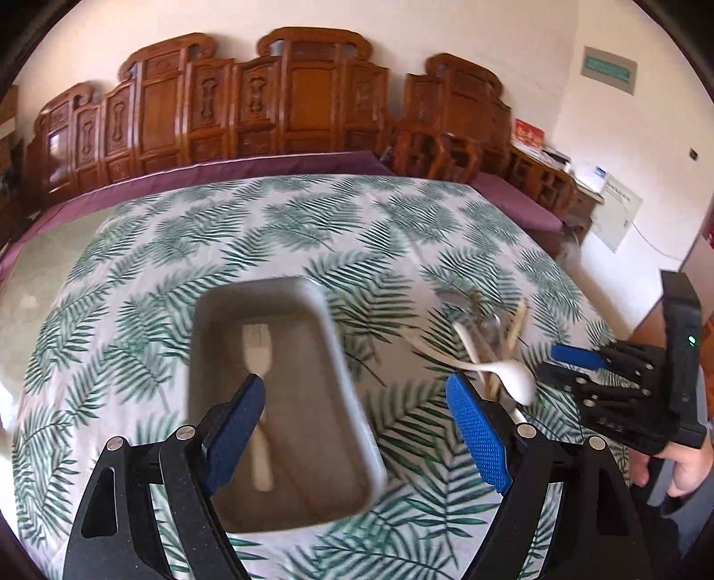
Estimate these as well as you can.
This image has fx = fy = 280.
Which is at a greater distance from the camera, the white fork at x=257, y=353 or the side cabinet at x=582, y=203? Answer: the side cabinet
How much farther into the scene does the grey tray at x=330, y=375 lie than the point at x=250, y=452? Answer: about 5.9 centimetres
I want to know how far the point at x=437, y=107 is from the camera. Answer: about 109.7 centimetres
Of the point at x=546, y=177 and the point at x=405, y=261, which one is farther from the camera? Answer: the point at x=546, y=177
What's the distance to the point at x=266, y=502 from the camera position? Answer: about 16.0 centimetres
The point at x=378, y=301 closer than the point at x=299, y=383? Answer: no
